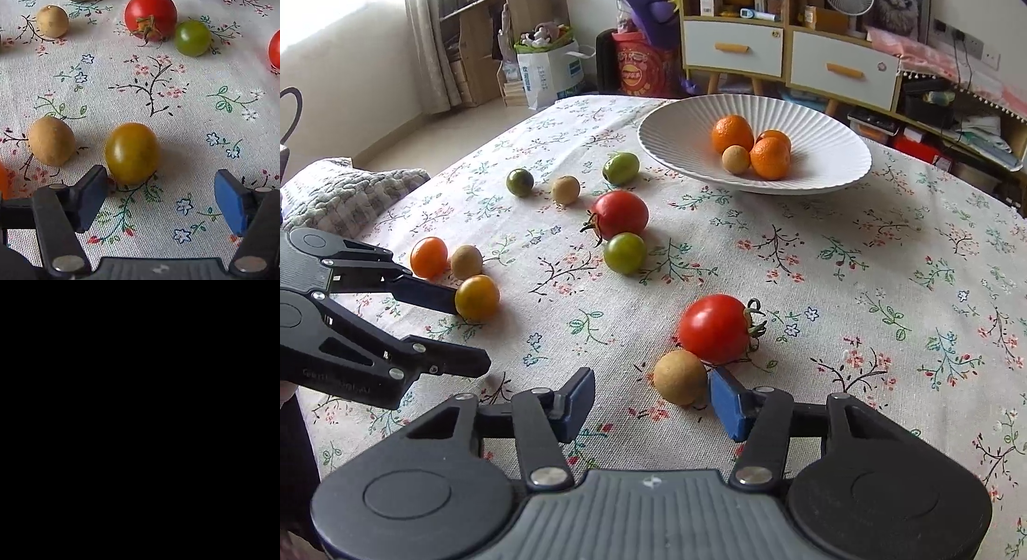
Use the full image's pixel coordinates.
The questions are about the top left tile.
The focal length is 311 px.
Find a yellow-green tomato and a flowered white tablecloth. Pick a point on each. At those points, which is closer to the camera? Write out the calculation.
Yellow-green tomato: pixel (132, 152), depth ~ 15.1 cm
Flowered white tablecloth: pixel (169, 84), depth ~ 20.9 cm
Compare the depths: 15.1 < 20.9
Closer to the camera: yellow-green tomato
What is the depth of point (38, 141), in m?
0.150
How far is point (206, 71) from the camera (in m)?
0.218
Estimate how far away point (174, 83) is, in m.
0.210
